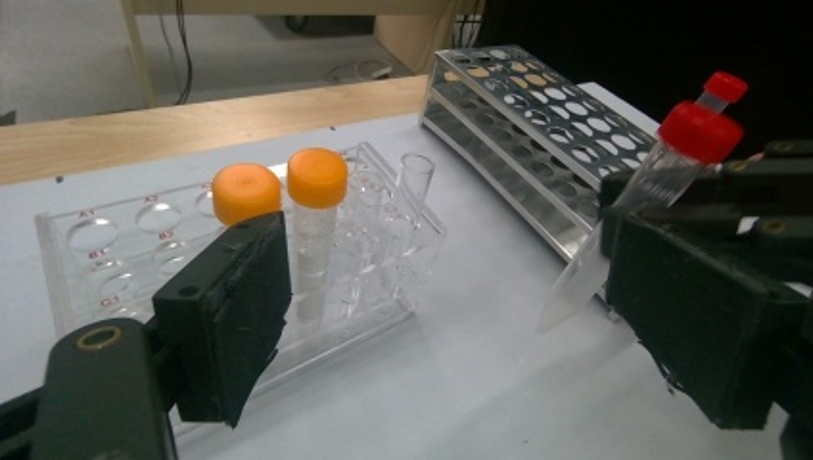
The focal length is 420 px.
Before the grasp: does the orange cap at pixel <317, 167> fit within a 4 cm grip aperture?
yes

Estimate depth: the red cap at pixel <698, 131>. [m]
The camera is 0.125 m from the red cap at pixel <698, 131>.

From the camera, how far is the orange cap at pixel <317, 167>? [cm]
Approximately 14.1 cm.

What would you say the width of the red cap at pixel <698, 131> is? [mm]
Probably around 16 mm.

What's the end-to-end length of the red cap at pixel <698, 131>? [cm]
Around 2.3 cm long.

